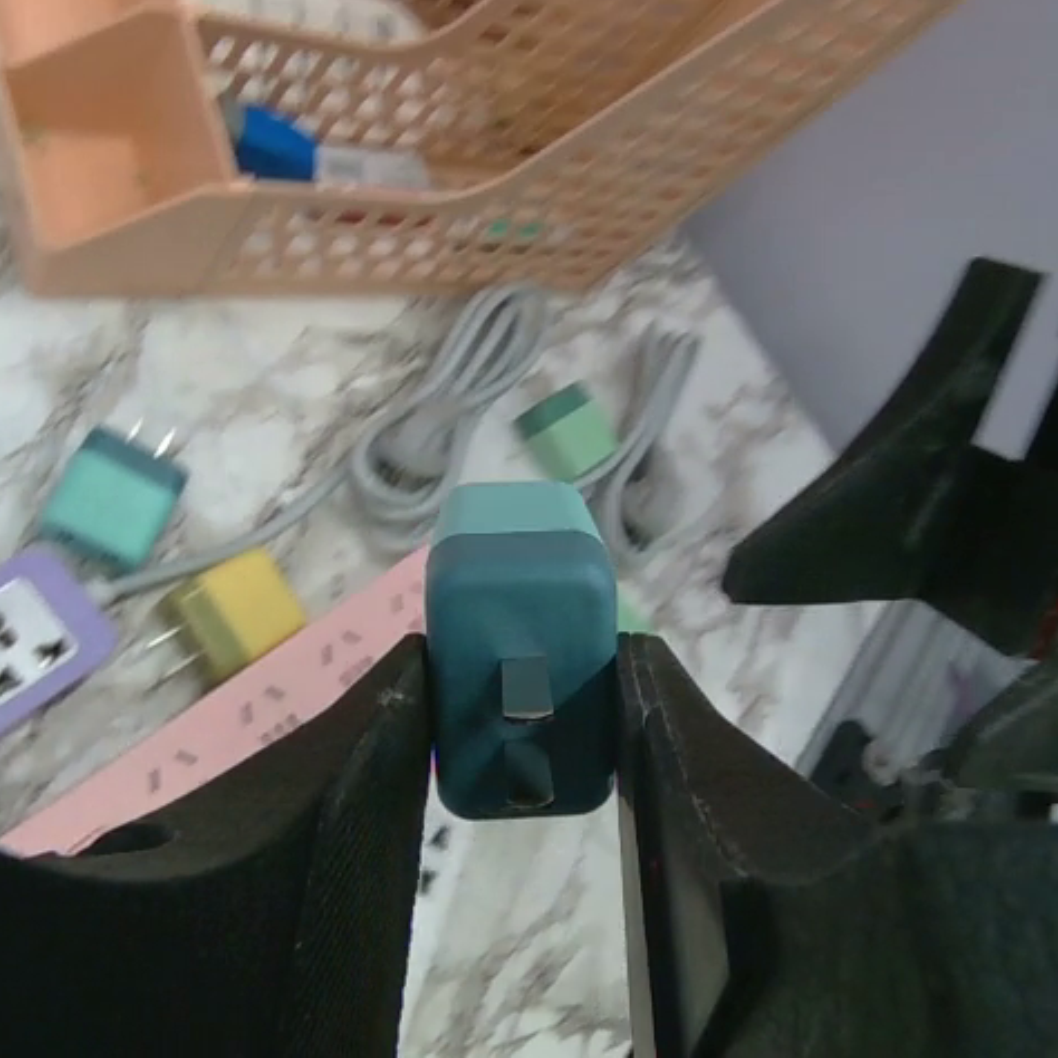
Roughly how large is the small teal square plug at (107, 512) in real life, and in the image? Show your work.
Physical size ≈ 4.6 cm
Edges: (87, 554), (139, 448)
Apparent size = √((139 - 87)² + (554 - 448)²) = 118 px
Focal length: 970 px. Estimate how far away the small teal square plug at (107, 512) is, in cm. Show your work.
Depth = focal length × physical size / apparent size = 970 × 4.6 / 118 = 37.8 cm
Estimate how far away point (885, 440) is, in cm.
25.7
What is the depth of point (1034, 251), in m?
0.62
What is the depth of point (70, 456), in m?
0.39
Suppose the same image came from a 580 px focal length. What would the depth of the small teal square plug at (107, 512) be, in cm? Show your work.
Depth = focal length × physical size / apparent size = 580 × 4.6 / 118 = 22.6 cm
